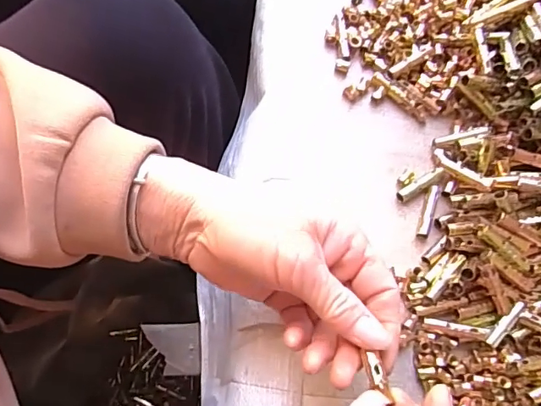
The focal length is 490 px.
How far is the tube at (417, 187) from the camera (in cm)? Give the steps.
Edge pixels: (397, 198), (444, 171)
Physical size ≈ 3.9 cm
Apparent size = sqrt((444 - 397)^2 + (198 - 171)^2) = 54 px
Depth = focal length * physical size / apparent size = 490 * 3.9 / 54 = 35.4 cm
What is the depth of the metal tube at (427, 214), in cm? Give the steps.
Edge pixels: (436, 184), (422, 238)
Physical size ≈ 4.0 cm
Apparent size = sqrt((436 - 422)^2 + (238 - 184)^2) = 56 px
Depth = focal length * physical size / apparent size = 490 * 4.0 / 56 = 35.0 cm
